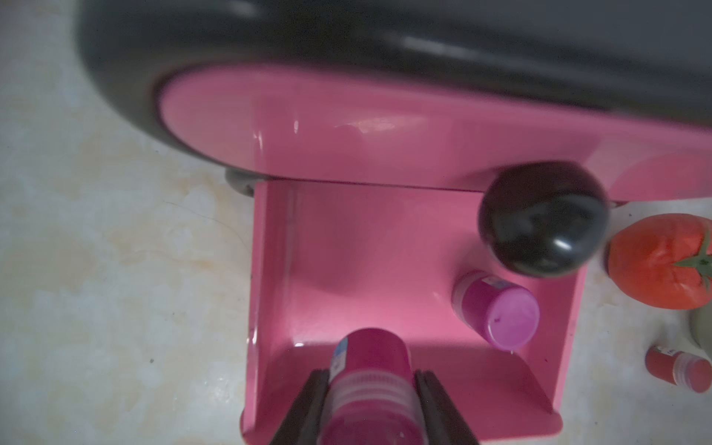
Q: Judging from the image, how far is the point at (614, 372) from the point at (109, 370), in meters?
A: around 0.458 m
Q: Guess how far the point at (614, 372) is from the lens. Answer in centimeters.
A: around 26.3 cm
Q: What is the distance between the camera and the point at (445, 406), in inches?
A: around 2.8 in
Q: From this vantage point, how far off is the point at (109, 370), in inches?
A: around 6.9 in
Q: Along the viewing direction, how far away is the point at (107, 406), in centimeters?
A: around 17.5 cm
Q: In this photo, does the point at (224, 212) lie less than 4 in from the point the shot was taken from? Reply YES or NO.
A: NO
